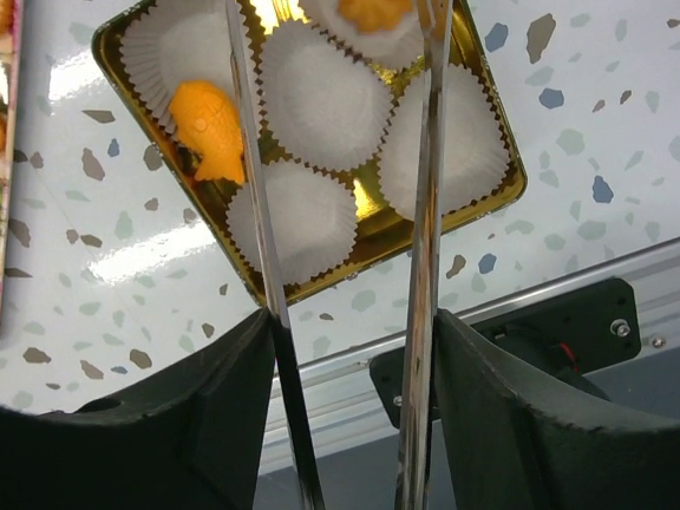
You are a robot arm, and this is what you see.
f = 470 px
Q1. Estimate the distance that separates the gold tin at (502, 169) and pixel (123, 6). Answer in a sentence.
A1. Measured point to point, the gold tin at (502, 169) and pixel (123, 6) are 232 millimetres apart.

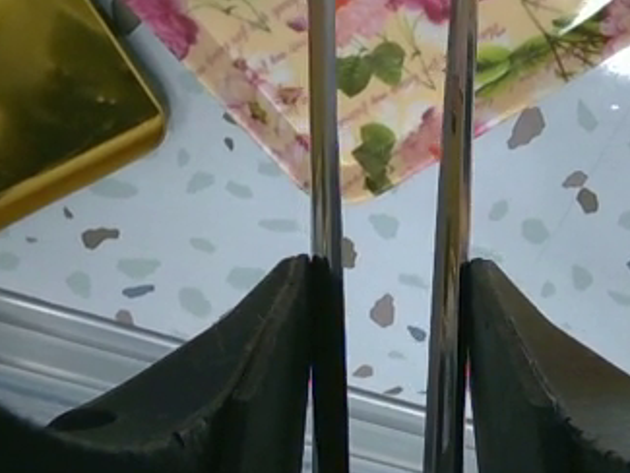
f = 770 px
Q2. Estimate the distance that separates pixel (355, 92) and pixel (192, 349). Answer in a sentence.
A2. Measured point to point, pixel (355, 92) and pixel (192, 349) are 212 millimetres apart.

